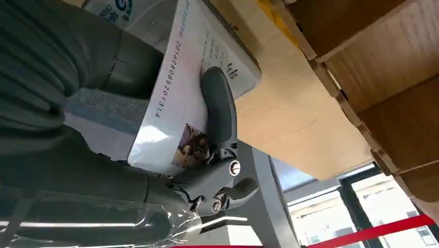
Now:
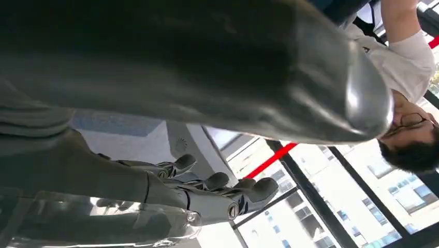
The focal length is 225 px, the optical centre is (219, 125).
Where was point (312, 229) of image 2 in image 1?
out of view
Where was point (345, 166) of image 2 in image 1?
out of view
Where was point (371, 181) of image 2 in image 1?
out of view
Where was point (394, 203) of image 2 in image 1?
out of view
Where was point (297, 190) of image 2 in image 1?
out of view
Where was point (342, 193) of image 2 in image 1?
out of view
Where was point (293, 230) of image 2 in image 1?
out of view
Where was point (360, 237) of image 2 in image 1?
out of view
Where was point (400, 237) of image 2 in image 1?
out of view
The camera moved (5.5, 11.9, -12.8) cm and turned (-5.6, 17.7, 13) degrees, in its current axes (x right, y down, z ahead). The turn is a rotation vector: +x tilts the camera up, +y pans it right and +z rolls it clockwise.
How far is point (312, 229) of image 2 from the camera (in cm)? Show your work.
Same point in image 1: out of view, so can't triangulate
Depth ≈ 332.5 cm
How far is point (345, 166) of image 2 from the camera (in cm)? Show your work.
Same point in image 1: out of view, so can't triangulate
Depth ≈ 326.6 cm
